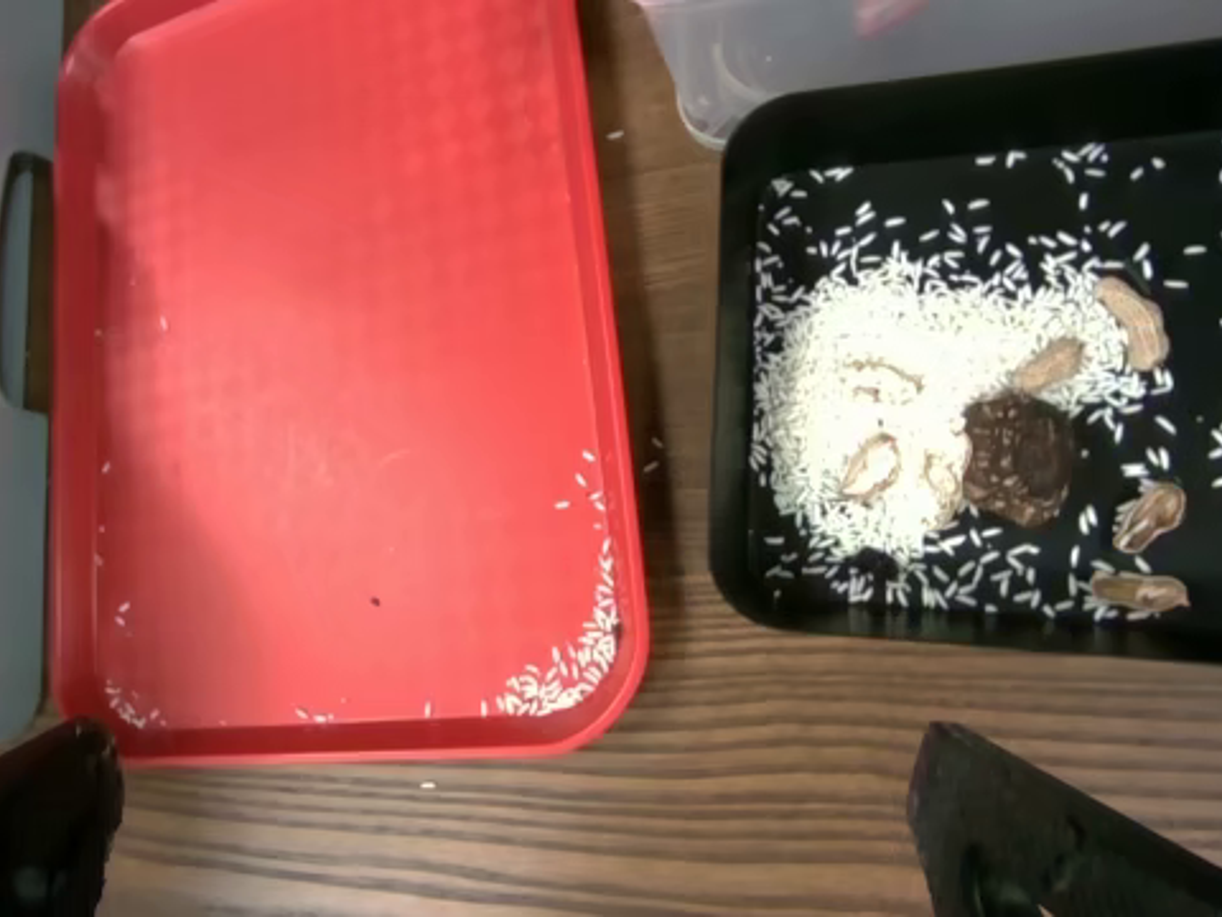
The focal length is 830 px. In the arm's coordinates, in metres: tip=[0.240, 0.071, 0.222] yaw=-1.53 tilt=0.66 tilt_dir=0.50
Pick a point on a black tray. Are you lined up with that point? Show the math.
Black tray: pixel (1187, 98)
Where the gripper would land if lowered vertically: (718, 640)
Error right in the image ≈ 0.156 m
Error up in the image ≈ 0.175 m
Image right, in the arm's axes = (cos(yaw), sin(yaw)) = (cos(-1.53), sin(-1.53)) = (0.041, -0.999)
Image up, in the arm's axes = (-sin(yaw), cos(yaw)) = (0.999, 0.041)
Move = error right * image right + error up * image up = 0.156 * (0.041, -0.999) + 0.175 * (0.999, 0.041) = (0.181, -0.149) m
New position = tip + move = (0.240, 0.071) + (0.181, -0.149) = (0.421, -0.078) m
Length of the move = sqrt(0.181^2 + (-0.149)^2) = 0.234 m
Lined up (within 0.02 m)? 0.234 >= 0.02, so no
